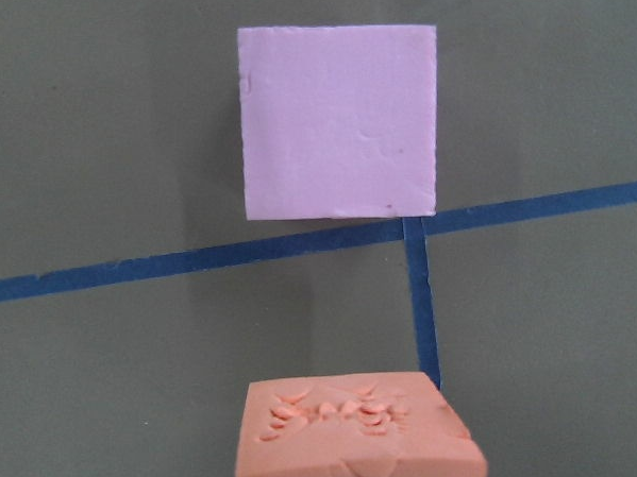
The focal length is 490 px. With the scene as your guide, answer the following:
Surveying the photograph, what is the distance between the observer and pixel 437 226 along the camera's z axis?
22.4 cm

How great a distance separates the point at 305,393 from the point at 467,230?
0.116 metres

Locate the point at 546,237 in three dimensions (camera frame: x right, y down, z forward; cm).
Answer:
(10.5, 0.0, 22.7)

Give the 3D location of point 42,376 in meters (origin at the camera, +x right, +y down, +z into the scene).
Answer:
(-0.125, 0.063, 0.222)

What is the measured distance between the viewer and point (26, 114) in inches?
8.14

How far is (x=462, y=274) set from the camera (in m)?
0.227

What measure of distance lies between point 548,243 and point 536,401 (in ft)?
0.252

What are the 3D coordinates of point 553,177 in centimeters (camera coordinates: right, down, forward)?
(10.7, -2.7, 22.4)

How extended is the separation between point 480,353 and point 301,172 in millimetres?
134

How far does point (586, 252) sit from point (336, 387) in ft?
0.485

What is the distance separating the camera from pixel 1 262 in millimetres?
215

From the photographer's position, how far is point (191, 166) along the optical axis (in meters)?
0.214

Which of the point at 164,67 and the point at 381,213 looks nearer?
the point at 381,213

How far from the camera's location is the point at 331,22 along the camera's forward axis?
8.25 inches

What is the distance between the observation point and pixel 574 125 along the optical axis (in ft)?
0.726

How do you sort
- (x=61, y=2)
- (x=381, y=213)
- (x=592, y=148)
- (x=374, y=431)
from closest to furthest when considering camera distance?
(x=374, y=431)
(x=381, y=213)
(x=61, y=2)
(x=592, y=148)

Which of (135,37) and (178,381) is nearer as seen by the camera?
(135,37)

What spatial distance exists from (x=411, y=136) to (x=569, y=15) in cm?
11.6

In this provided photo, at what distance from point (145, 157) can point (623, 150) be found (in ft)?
0.701

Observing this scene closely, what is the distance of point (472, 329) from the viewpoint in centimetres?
23.1

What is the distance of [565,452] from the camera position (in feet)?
0.794

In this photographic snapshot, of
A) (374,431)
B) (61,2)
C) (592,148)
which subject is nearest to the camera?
(374,431)

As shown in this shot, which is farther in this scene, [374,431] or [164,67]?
[164,67]
